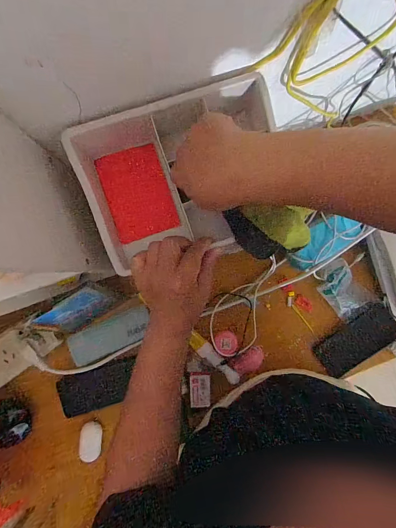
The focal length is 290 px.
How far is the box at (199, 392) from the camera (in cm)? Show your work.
Edge pixels: (199, 372), (200, 408)
Physical size ≈ 6.8 cm
Apparent size = √((200 - 199)² + (408 - 372)²) = 36 px
Distance from the camera = focal length × physical size / apparent size = 290 × 6.8 / 36 = 54.8 cm
